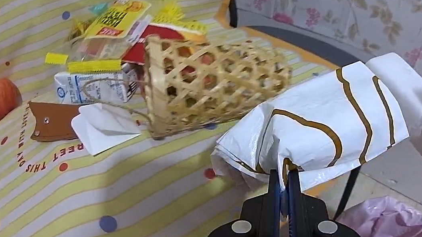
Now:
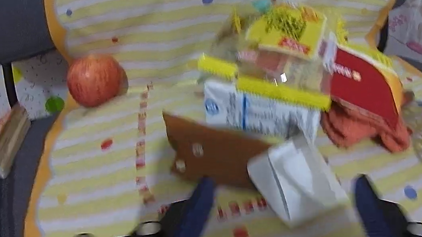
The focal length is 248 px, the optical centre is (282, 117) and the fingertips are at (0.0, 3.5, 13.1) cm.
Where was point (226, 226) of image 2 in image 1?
[56, 164]
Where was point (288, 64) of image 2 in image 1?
[105, 46]
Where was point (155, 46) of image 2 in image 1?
[34, 62]
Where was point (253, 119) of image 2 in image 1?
[85, 94]
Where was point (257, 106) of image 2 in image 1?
[83, 82]
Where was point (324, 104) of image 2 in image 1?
[119, 66]
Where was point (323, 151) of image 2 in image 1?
[131, 106]
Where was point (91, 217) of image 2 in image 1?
out of view
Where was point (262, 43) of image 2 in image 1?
[87, 36]
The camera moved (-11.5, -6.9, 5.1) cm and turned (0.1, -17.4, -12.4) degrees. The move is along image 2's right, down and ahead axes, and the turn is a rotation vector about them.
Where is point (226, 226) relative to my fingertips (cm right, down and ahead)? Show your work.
In image 1: (56, 164)
Lens distortion: too large to triangulate
Depth by eye ~ 15.1 cm
Right of the camera ~ -3.7 cm
Down from the camera ~ 7.3 cm
From the fingertips = (right, down, depth) - fingertips = (-3.7, 7.3, 15.1) - (0.0, 3.5, 13.1) = (-3.7, 3.8, 2.0) cm
Between the fingers? no
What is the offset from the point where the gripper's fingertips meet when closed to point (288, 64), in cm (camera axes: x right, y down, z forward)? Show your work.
In image 1: (105, 46)
Lens distortion: too large to triangulate
Depth by eye ~ 21.1 cm
Right of the camera = (x - centre x) * depth / focal length = (288 - 282) * 21.1 / 248 = 0.5 cm
Down from the camera = (y - centre y) * depth / focal length = (64 - 117) * 21.1 / 248 = -4.5 cm
From the fingertips = (right, down, depth) - fingertips = (0.5, -4.5, 21.1) - (0.0, 3.5, 13.1) = (0.5, -8.0, 8.0) cm
Between the fingers? no
